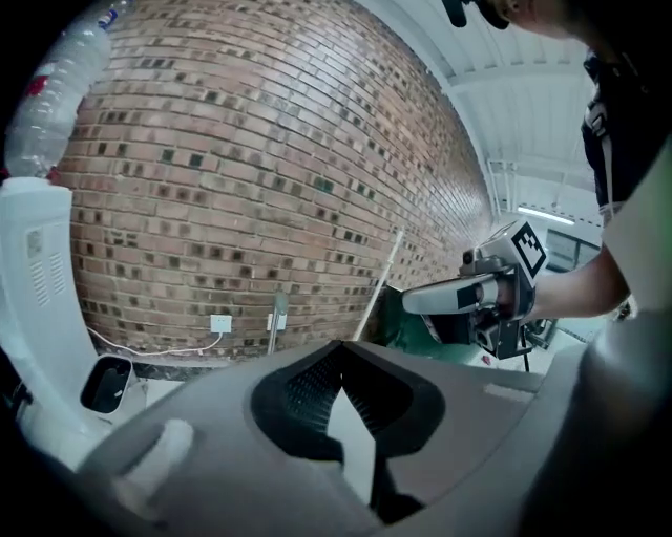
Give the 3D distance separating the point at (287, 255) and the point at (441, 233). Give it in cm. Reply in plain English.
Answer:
About 138.0 cm apart.
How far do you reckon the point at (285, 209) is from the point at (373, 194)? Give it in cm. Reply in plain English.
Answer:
Roughly 45.5 cm in a straight line.
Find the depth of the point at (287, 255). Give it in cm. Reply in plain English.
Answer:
63.9 cm or so.
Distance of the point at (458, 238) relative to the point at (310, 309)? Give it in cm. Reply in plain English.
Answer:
Around 186.6 cm.
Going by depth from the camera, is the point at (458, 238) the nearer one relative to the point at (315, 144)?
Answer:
no
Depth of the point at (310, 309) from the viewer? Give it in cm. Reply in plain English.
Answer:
Maybe 79.9 cm.
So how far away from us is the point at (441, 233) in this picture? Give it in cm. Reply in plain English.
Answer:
That's 131.5 cm.
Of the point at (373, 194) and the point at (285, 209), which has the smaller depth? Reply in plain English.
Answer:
I'd say the point at (285, 209).
